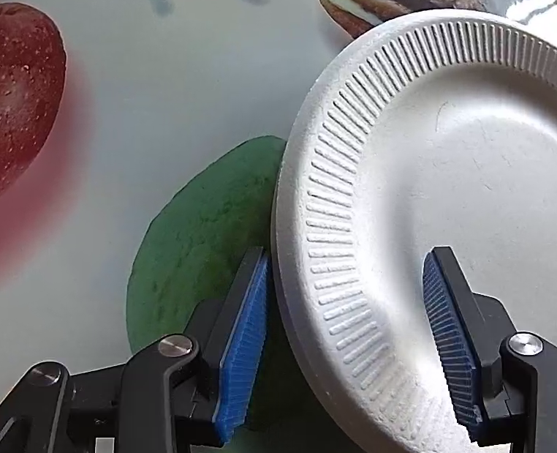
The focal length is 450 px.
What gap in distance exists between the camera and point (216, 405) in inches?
3.06

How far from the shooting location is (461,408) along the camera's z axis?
0.079 m

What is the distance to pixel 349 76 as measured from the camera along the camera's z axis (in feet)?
0.417

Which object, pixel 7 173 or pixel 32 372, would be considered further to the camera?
pixel 7 173

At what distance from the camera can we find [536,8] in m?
0.199

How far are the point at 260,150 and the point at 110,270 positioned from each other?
6.0 centimetres

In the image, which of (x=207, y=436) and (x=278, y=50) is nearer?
(x=207, y=436)

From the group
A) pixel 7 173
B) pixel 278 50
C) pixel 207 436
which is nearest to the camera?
pixel 207 436

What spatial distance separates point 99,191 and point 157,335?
4.5 centimetres

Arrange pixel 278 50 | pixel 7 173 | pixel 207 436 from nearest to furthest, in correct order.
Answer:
1. pixel 207 436
2. pixel 7 173
3. pixel 278 50

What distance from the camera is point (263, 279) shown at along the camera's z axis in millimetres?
115

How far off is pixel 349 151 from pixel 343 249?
28mm

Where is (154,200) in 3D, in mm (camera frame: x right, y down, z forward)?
(-37, -7, 130)

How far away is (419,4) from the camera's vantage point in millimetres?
174

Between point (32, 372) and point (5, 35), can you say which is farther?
point (5, 35)

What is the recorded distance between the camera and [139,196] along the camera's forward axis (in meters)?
0.129

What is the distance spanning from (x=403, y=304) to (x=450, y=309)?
0.032 metres

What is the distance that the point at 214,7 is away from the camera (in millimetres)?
147

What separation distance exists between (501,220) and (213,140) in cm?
9.9

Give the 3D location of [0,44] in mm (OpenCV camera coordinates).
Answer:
(-99, -56, 124)

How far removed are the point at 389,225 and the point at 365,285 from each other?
2.0 centimetres

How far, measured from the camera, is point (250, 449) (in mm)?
121

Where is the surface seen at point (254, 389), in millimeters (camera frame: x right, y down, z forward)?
(-8, 48, 126)
